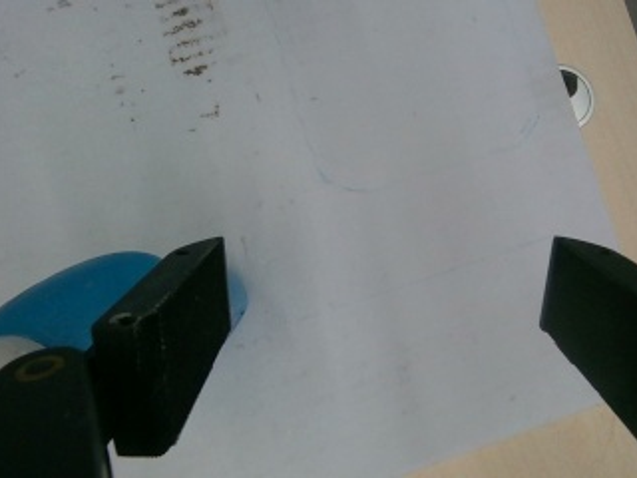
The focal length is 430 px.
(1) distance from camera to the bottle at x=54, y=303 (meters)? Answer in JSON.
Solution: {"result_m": 0.124}
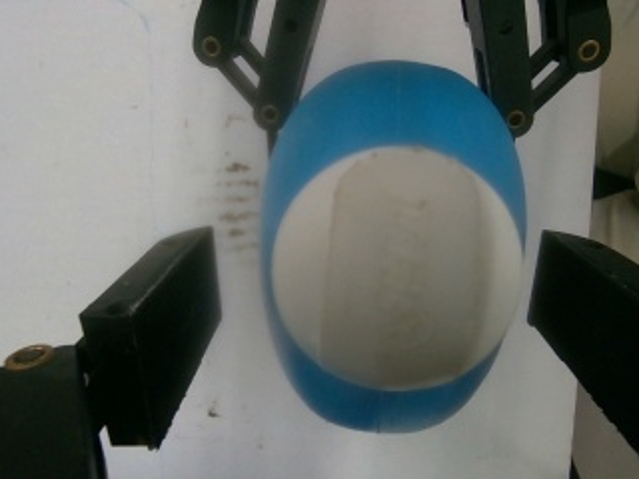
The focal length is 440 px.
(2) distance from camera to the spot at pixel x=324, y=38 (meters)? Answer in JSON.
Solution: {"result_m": 0.289}
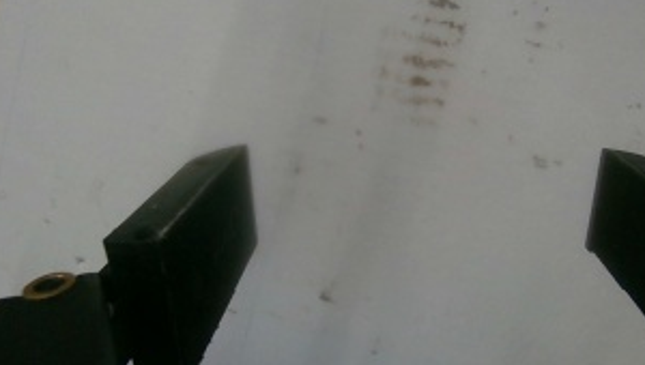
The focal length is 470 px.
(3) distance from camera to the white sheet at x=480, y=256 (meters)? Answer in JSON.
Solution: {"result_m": 0.257}
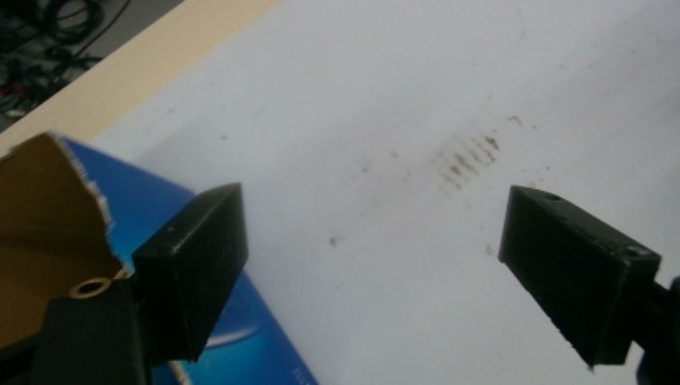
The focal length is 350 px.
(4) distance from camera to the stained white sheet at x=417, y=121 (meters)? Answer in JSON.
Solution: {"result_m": 0.345}
